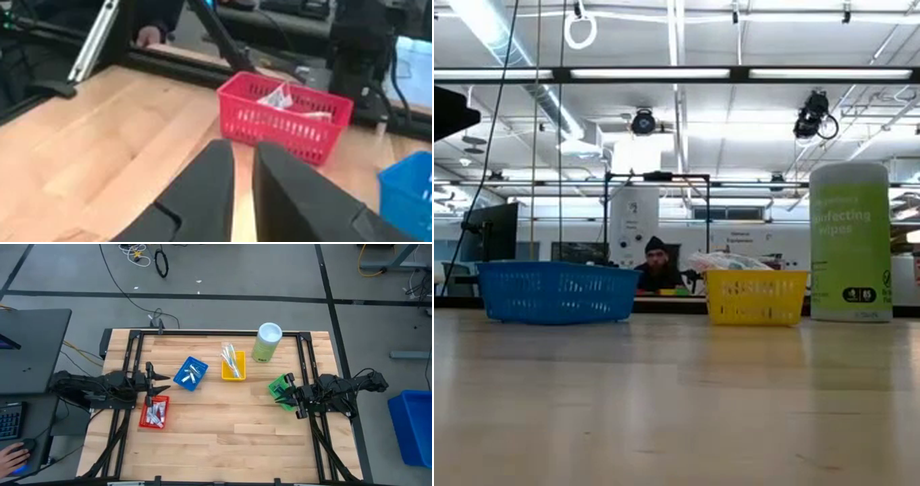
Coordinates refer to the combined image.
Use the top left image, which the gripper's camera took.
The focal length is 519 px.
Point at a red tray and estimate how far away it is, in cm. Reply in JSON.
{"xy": [286, 120], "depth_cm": 57.7}
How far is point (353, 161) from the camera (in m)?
0.61
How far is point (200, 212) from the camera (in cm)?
7.2
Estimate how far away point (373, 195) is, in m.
0.54
